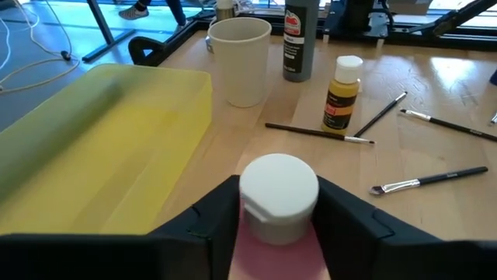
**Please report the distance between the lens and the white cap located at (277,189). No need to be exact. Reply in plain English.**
The distance between the lens and the white cap located at (277,189) is 9 centimeters.

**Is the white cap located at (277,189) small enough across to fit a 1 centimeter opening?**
no

